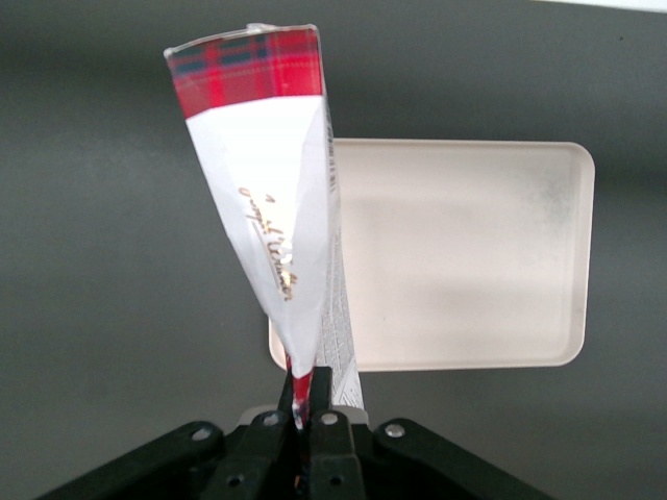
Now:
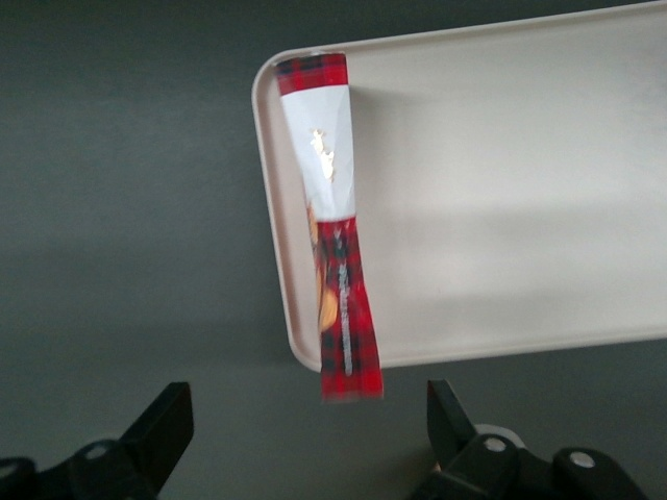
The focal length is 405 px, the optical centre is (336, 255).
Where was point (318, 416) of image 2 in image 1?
hidden
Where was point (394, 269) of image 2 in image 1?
[353, 296]
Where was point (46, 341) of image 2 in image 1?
[73, 326]
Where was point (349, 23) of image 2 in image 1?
[339, 124]
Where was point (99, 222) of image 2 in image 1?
[136, 238]
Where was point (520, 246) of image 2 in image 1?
[443, 289]
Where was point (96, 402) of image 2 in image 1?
[104, 382]
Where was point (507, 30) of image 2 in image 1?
[442, 143]
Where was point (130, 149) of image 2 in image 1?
[170, 188]
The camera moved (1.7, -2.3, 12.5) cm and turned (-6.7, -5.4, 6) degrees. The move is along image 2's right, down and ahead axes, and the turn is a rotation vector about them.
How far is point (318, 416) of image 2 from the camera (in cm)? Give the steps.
Match in image 1: hidden, so can't triangulate
Estimated depth: about 37.7 cm
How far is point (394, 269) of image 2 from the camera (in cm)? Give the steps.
Match in image 1: (353, 296)
Lens distortion: small
Without the rotation = (353, 296) rotated by (6.7, 5.4, -6) degrees = (393, 245)
Parallax in y = 245 - 269 = -24 px
Pixels from centre = 245 - 255 = -10 px
Depth = (focal length * move down - pixels from centre * move ahead) / parallax = (405 * (-2.3) - (-10) * 12.5) / (-24) = (-931.5 - (-125)) / (-24) = -806.5 / (-24) = 33.6 cm
